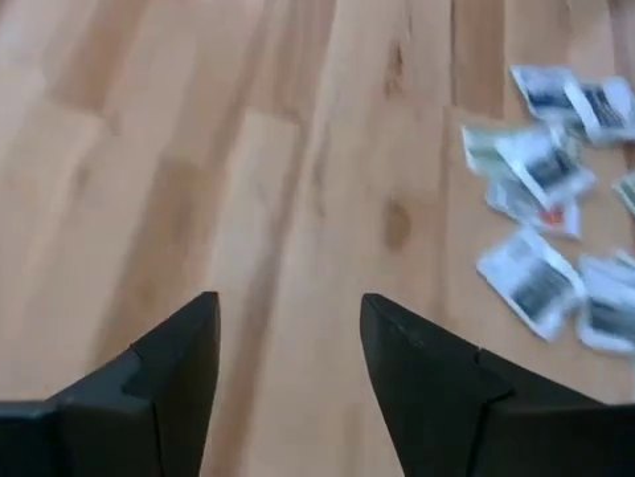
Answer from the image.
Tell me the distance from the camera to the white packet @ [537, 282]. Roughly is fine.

10 inches.

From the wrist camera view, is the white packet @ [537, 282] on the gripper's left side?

No.

